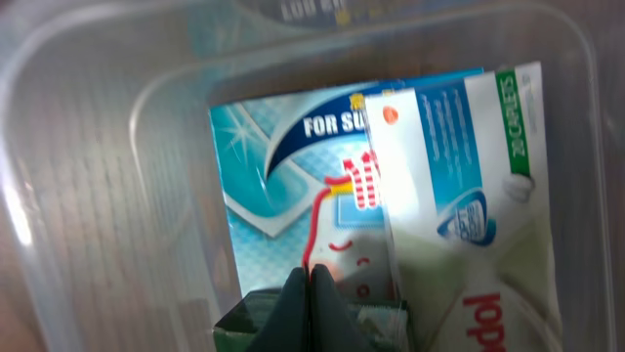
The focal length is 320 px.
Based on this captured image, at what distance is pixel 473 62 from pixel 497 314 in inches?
4.11

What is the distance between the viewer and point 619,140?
5.75 inches

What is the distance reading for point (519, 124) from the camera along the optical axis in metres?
0.089

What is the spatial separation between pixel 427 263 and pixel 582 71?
4.84 inches

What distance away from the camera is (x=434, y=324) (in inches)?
3.89

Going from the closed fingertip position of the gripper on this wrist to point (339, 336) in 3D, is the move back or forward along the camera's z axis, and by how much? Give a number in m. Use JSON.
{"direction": "back", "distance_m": 0.038}

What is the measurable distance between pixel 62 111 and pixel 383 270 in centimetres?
16.1

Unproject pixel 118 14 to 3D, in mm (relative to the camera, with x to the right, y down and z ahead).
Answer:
(-85, -71, 139)

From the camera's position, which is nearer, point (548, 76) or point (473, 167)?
point (473, 167)

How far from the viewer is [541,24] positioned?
5.45 inches

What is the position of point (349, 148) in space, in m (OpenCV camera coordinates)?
(0.015, -0.010, 0.120)

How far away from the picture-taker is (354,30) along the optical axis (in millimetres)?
139

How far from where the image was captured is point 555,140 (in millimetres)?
146

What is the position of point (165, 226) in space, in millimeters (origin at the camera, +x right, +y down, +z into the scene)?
(-70, 25, 153)

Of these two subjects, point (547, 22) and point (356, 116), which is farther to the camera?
point (547, 22)

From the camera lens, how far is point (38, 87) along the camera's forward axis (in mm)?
145

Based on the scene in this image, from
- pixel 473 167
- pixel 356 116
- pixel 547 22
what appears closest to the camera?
pixel 473 167

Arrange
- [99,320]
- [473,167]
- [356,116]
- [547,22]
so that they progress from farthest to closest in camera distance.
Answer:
[99,320] > [547,22] > [356,116] > [473,167]

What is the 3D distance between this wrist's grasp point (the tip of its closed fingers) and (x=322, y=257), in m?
0.031

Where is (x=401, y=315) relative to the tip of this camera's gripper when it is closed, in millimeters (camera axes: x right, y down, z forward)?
(29, 10, 5)

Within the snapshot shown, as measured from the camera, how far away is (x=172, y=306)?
0.525 ft

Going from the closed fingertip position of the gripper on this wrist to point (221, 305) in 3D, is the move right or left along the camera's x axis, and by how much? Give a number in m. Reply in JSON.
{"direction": "left", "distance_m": 0.044}

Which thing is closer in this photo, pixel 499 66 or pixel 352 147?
pixel 352 147

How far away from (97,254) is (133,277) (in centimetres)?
2.1

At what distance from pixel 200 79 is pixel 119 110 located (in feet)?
0.134

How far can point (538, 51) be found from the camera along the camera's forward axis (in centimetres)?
14.0
